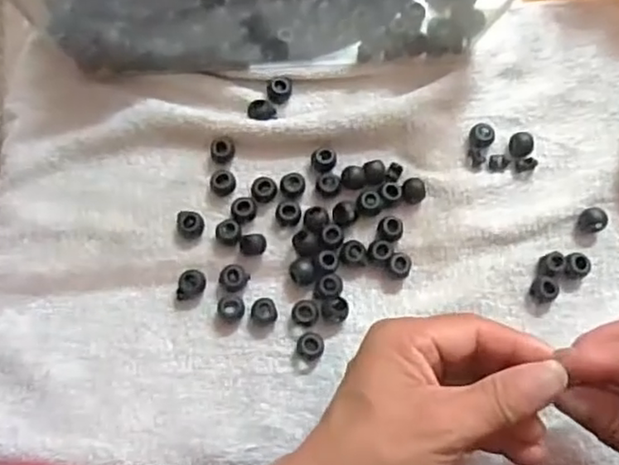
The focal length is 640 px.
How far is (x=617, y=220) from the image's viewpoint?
1.320ft

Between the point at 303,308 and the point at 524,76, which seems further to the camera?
the point at 524,76

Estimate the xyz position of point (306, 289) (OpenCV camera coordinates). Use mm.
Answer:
(-2, 34, 379)

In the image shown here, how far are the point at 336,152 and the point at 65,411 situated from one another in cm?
21.9

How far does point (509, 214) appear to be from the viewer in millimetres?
398

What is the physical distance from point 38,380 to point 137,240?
0.313ft

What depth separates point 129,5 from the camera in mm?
394

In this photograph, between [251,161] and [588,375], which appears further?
[251,161]

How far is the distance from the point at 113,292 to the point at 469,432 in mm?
216

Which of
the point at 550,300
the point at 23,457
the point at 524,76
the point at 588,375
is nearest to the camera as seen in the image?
the point at 588,375

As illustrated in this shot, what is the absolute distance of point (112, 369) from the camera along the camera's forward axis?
36.1 cm

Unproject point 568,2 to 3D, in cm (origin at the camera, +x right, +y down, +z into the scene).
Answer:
(17.8, -15.8, 44.7)

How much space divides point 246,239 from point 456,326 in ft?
0.44

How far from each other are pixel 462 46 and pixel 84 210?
0.25m

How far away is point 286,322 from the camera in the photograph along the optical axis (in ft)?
1.23

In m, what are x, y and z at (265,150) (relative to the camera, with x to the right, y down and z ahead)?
(-0.027, -0.051, 0.403)

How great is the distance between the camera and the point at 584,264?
385 mm

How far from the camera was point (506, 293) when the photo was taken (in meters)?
0.39

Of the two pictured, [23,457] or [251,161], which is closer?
[23,457]

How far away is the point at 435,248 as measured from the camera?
392 mm

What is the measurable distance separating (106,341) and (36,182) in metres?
0.11

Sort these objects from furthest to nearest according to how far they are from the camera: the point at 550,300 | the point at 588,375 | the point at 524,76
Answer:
the point at 524,76
the point at 550,300
the point at 588,375

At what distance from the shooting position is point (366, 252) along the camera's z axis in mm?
379
